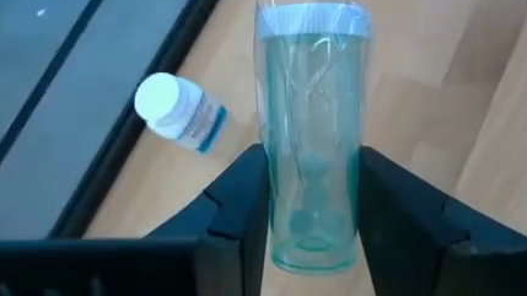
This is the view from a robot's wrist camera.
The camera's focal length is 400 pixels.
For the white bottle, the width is 4.8 centimetres.
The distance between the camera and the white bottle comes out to 30.3 centimetres.
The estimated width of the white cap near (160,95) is 3.8 centimetres.
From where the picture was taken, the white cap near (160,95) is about 29.8 centimetres away.
